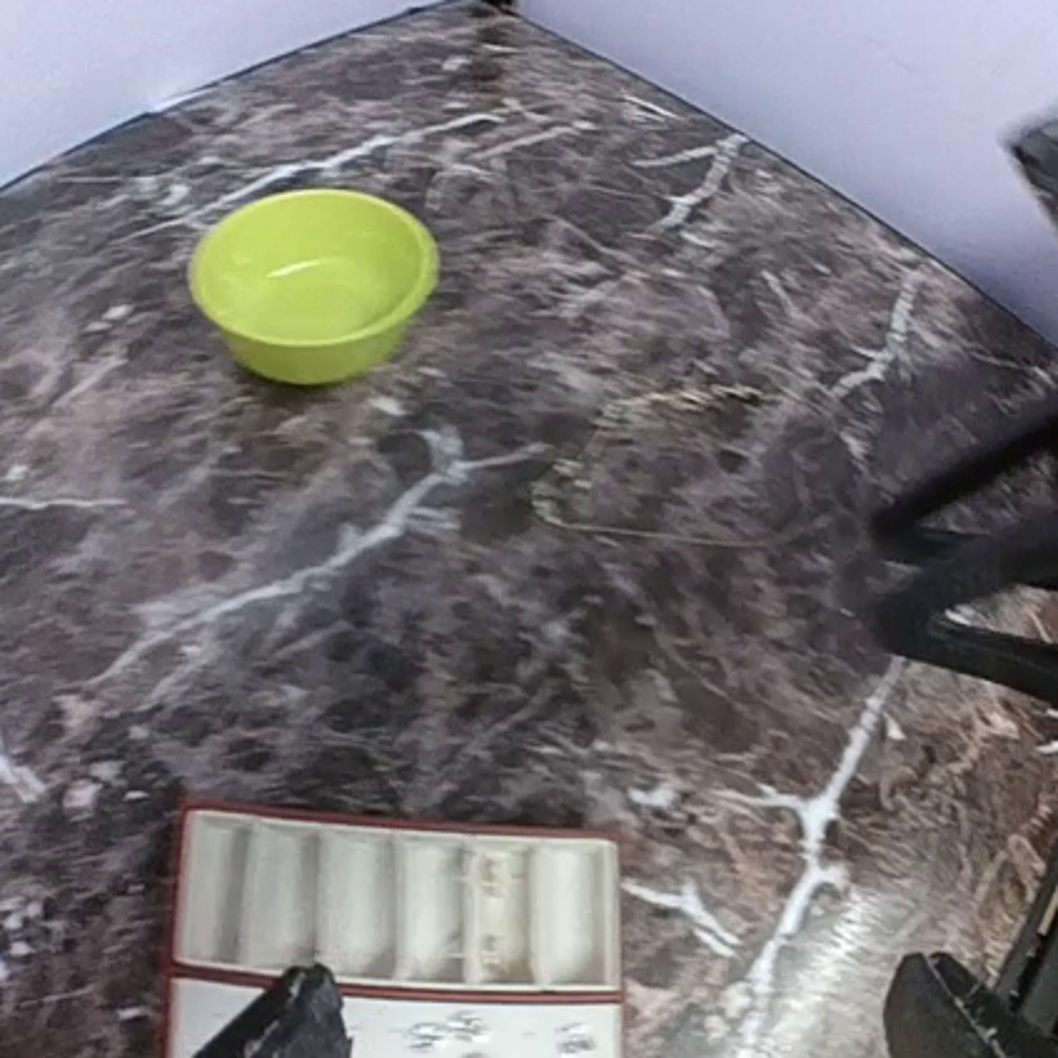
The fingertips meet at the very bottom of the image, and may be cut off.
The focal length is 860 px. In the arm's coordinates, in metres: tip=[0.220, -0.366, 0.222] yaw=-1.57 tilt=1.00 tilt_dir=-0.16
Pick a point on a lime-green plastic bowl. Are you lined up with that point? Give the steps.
Lime-green plastic bowl: at (313, 278)
Where the gripper would land if lowered straight down: (483, 1030)
Error right in the image ~ -0.109 m
Error up in the image ~ 0.338 m
Image right, in the arm's axes = (cos(yaw), sin(yaw)) = (cos(-1.57), sin(-1.57)) = (0.001, -1.000)
Image up, in the arm's axes = (-sin(yaw), cos(yaw)) = (1.000, 0.001)
Move = error right * image right + error up * image up = -0.109 * (0.001, -1.000) + 0.338 * (1.000, 0.001) = (0.338, 0.109) m
New position = tip + move = (0.220, -0.366) + (0.338, 0.109) = (0.558, -0.257) m
Length of the move = sqrt(0.338**2 + 0.109**2) = 0.355 m
Lined up (within 0.02 m)? 0.355 >= 0.02, so no
